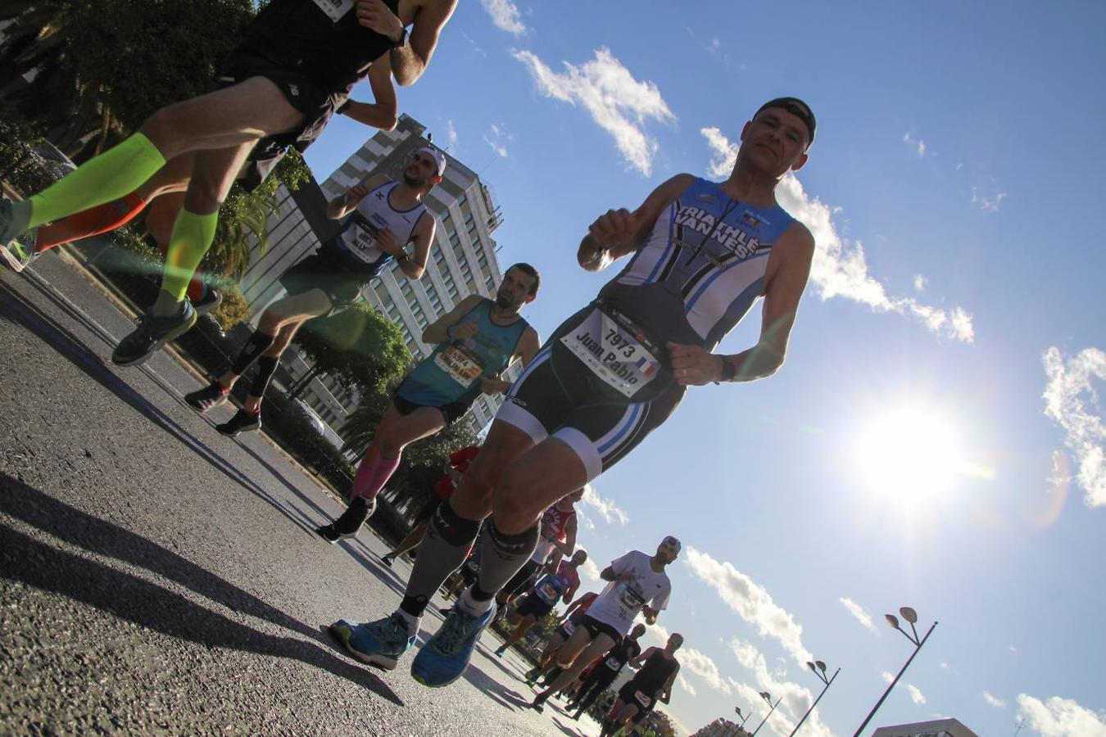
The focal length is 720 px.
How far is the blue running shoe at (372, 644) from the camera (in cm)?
234.0
